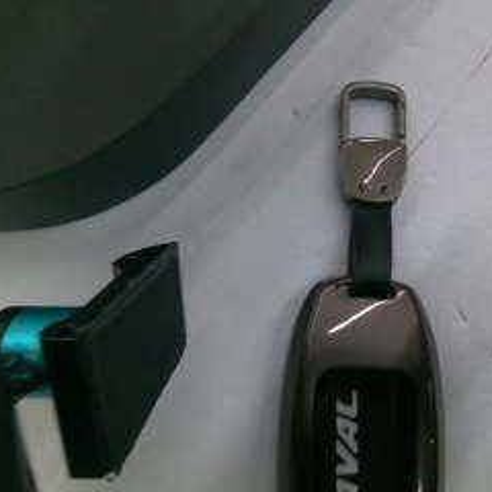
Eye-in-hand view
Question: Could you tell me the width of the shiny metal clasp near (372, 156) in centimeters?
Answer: 2.0cm

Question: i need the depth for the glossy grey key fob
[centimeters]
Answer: 11.5cm

